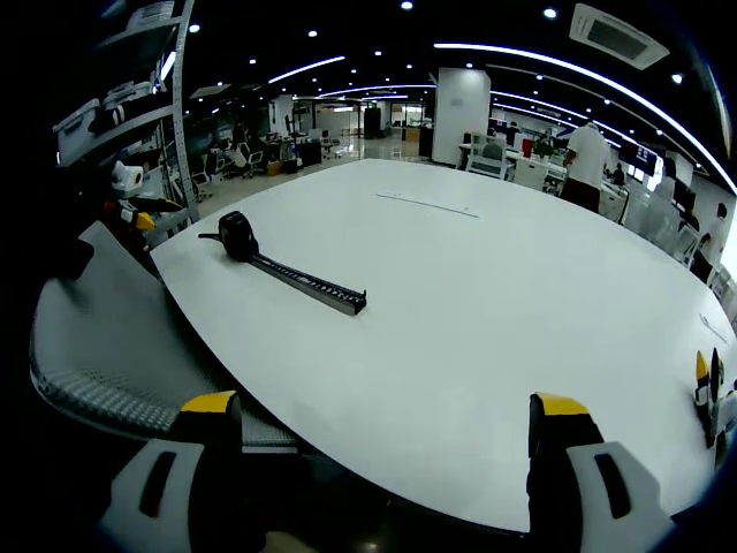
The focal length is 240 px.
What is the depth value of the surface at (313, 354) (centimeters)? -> Around 25.6 centimeters.
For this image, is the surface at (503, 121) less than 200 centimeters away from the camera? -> No.
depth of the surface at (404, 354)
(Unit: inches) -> Around 10.1 inches.
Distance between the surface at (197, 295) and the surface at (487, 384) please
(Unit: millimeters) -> Around 440 millimeters.
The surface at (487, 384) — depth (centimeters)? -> Around 22.1 centimeters.
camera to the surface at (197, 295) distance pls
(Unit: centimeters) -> Around 33.2 centimeters.
